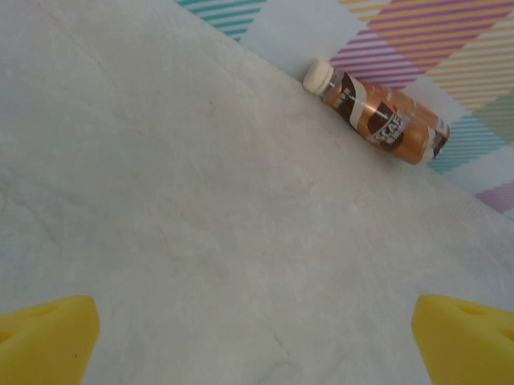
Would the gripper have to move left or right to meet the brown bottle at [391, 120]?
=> Right
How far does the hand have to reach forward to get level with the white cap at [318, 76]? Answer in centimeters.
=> 26.4 cm
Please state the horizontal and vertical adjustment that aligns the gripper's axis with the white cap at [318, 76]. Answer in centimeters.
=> 6.6 cm to the right, 4.0 cm up
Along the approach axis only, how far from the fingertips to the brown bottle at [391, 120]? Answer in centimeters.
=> 25.2 cm
